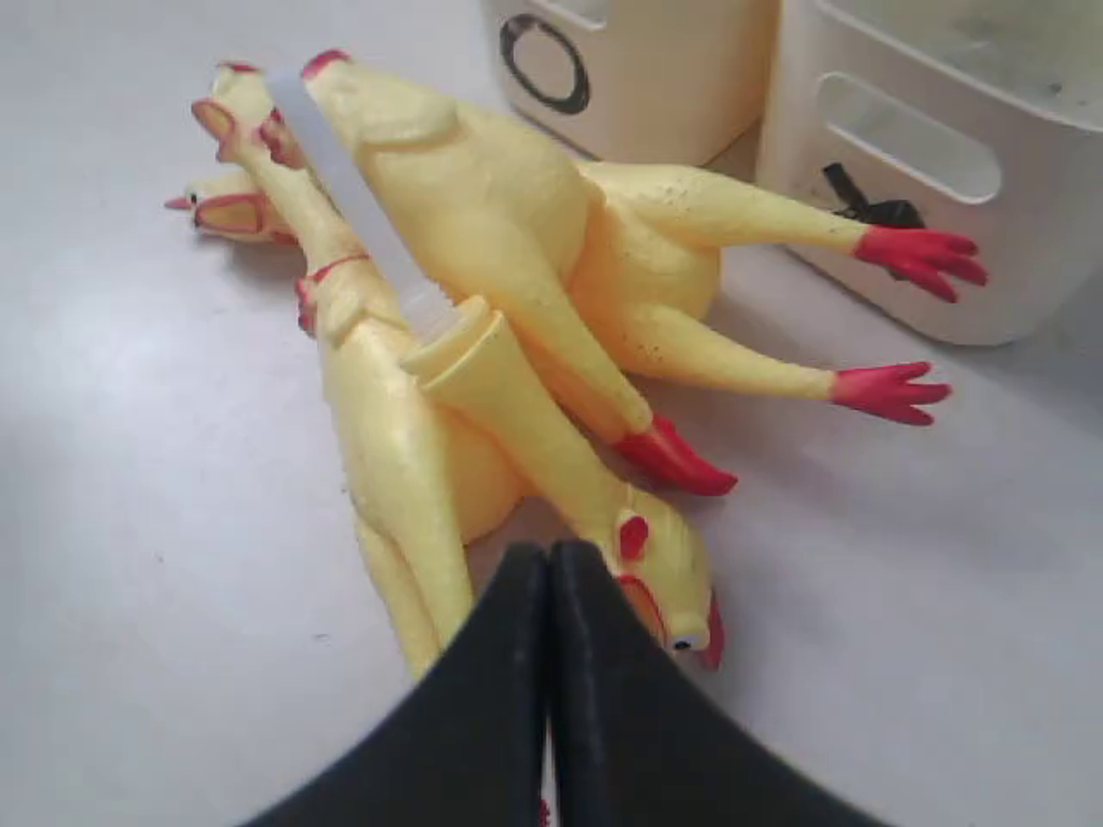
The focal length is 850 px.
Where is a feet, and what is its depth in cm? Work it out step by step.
Location: (883, 391)
Opposite edges: (833, 393), (948, 393)
Size in the image = 948 − 833 = 115 px
True size ≈ 4.3 cm
Depth = focal length × true size / size in the image = 850 × 4.3 / 115 = 31.8 cm
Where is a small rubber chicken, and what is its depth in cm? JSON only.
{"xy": [595, 257], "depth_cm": 35.4}
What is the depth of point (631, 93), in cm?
41.7
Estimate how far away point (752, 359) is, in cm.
33.8
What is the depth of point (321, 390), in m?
0.399
